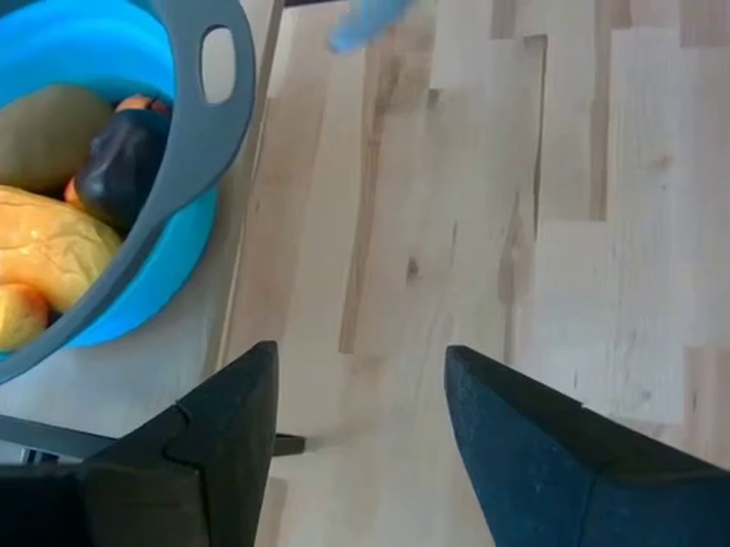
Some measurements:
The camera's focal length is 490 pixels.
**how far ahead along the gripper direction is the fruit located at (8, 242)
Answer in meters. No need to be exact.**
0.11 m

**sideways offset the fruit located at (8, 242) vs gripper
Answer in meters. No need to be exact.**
left 0.14 m

